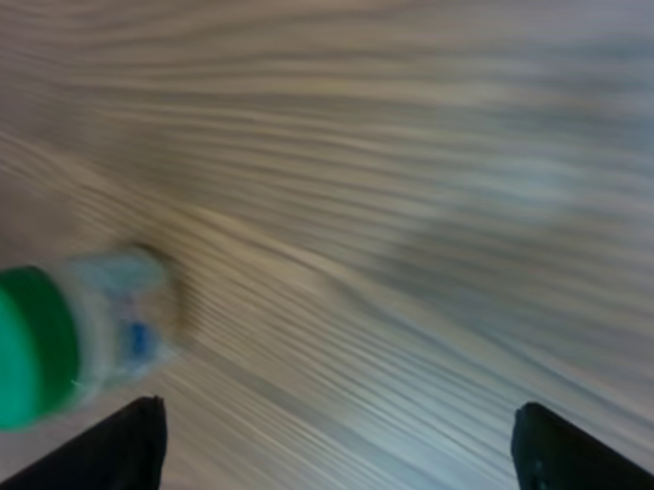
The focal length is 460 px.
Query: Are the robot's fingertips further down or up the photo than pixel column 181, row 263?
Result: The robot's fingertips are further down in the photo.
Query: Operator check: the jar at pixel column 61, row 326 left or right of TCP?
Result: For the jar at pixel column 61, row 326, it's left.
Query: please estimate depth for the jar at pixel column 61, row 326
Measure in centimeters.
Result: It's roughly 18.7 centimetres from the lens.
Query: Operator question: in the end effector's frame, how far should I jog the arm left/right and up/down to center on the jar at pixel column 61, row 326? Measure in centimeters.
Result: Shift 11.4 centimetres left and 3.3 centimetres down.
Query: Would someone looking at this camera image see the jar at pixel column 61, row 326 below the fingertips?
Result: No.
